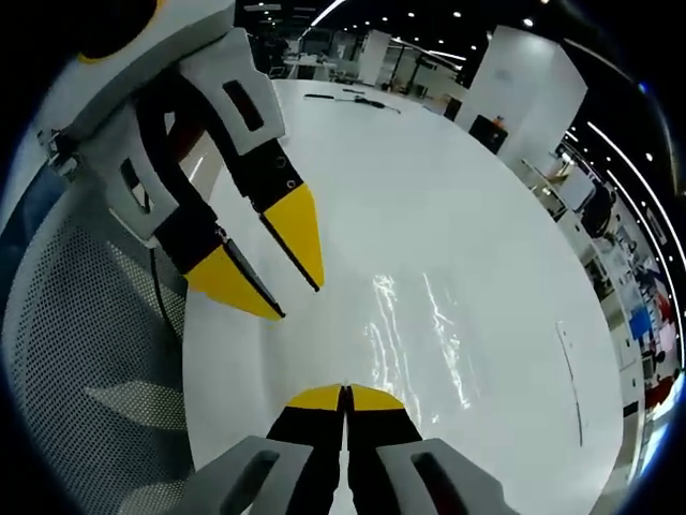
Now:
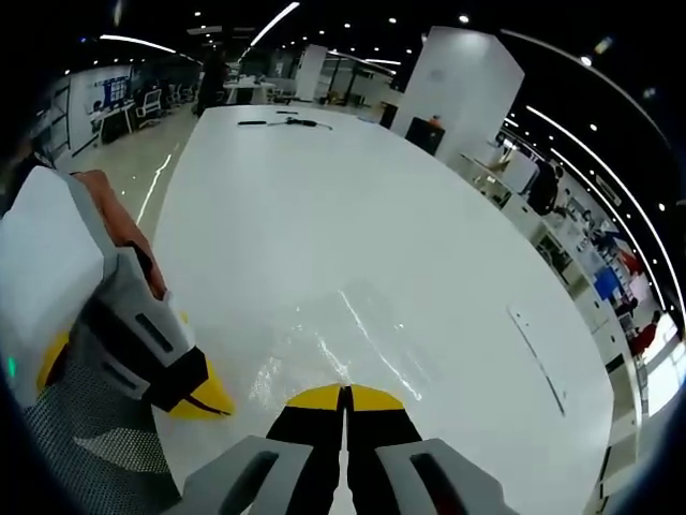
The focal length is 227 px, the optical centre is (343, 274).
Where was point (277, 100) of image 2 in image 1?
[339, 80]
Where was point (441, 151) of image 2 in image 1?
[502, 154]
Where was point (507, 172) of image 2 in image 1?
[565, 186]
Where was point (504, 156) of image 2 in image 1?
[561, 169]
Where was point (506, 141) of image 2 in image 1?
[565, 154]
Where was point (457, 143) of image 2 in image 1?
[518, 148]
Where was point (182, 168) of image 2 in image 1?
hidden
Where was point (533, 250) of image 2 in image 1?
[582, 271]
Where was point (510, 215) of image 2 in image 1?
[564, 230]
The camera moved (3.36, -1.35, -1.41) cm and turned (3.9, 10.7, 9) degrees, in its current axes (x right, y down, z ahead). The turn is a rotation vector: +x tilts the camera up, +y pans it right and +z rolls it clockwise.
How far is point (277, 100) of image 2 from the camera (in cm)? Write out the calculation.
Match in image 1: (339, 80)
Lens distortion: too large to triangulate
Depth ≈ 385.0 cm
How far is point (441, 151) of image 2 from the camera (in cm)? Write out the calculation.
Match in image 1: (502, 154)
Lens distortion: too large to triangulate
Depth ≈ 206.1 cm
